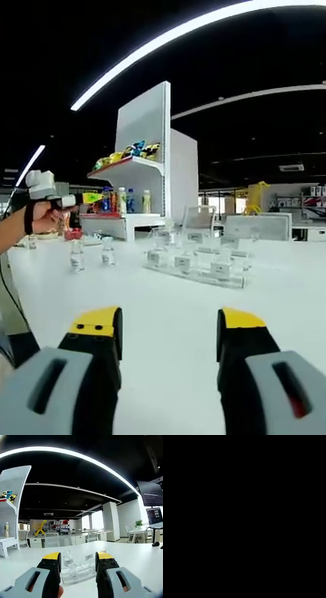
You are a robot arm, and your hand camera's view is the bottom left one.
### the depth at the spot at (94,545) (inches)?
Approximately 38.2 inches.

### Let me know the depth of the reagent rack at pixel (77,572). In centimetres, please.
Roughly 25.8 centimetres from the viewpoint.

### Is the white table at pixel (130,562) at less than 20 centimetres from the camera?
no

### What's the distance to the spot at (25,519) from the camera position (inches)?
187.9 inches from the camera.

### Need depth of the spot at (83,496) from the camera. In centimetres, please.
Somewhere near 390.3 centimetres.

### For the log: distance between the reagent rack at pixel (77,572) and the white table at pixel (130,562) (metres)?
roughly 0.349 metres

